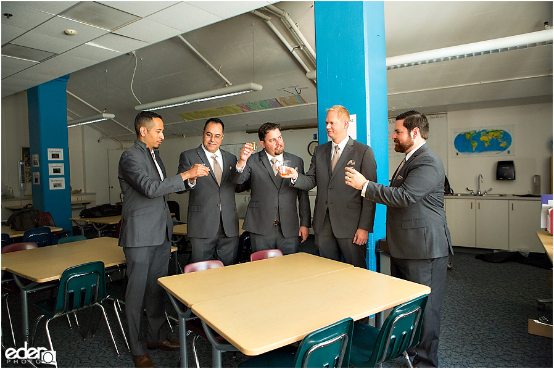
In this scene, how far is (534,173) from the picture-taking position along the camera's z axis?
20.4 feet

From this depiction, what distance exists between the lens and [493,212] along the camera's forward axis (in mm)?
6250

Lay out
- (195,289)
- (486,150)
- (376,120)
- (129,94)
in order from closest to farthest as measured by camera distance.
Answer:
(195,289) < (376,120) < (486,150) < (129,94)

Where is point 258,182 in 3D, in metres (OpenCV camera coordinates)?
(-0.16, -0.01, 3.14)

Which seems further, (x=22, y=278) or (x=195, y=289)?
(x=22, y=278)

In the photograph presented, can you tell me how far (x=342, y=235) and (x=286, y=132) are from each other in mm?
6021

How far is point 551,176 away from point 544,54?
2182mm

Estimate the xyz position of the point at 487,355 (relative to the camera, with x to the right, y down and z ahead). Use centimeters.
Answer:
(170, 138, 293)

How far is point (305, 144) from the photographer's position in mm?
8391

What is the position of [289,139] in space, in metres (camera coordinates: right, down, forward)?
(0.29, -1.06, 8.63)

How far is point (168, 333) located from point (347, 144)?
235 centimetres

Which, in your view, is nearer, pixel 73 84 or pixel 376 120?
pixel 376 120

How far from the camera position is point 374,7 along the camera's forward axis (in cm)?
327

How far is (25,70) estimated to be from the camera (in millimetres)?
5543

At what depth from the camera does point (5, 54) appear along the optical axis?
4.77 meters

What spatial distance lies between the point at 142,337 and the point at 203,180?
133cm

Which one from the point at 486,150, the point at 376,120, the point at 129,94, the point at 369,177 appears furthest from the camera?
the point at 129,94

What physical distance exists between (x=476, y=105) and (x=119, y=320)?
634cm

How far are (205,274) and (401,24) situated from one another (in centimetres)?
424

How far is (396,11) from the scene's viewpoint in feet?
15.3

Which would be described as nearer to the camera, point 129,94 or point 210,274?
point 210,274

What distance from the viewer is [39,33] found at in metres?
4.12

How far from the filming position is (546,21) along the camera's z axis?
14.1 ft
